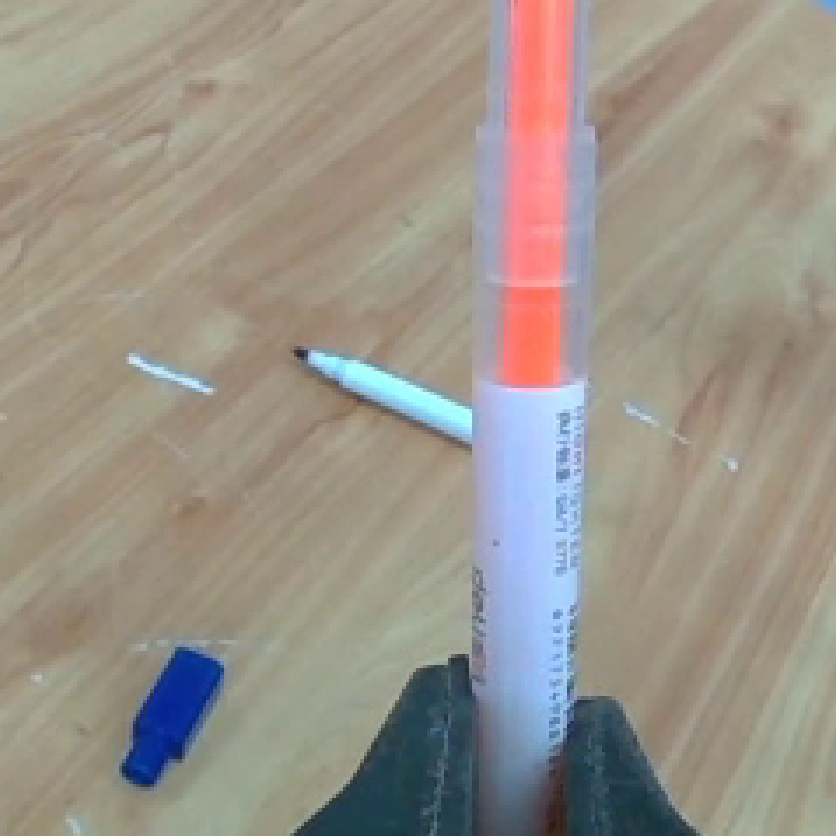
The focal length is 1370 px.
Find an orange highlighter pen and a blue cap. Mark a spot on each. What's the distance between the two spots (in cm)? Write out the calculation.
Orange highlighter pen: pixel (536, 145), depth: about 10.7 cm
Blue cap: pixel (187, 687), depth: about 32.0 cm
Offset across the image: about 10.4 cm
Depth offset = 32.0 - 10.7 = 21.3 cm
Distance = sqrt(offset across the image^2 + depth offset^2) = sqrt(10.4^2 + 21.3^2) = 23.7 cm
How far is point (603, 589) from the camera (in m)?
0.385
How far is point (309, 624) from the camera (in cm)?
35.2
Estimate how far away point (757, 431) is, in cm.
44.0
